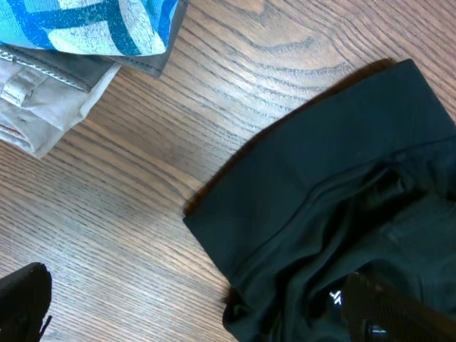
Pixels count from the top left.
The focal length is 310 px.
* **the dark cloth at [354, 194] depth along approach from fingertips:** 4.6 in
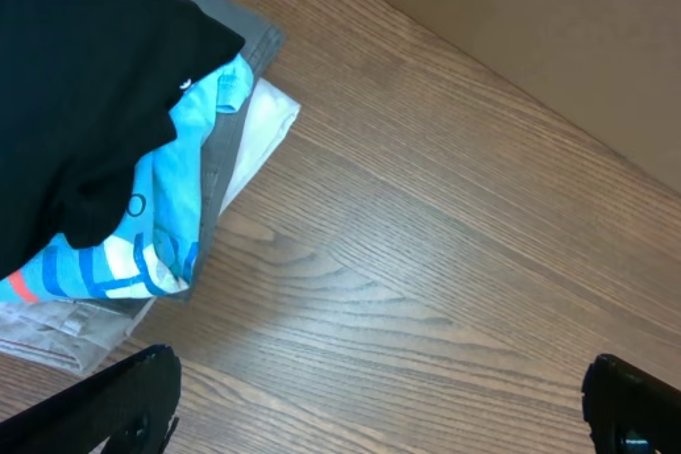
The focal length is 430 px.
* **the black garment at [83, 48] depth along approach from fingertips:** 6.6 in
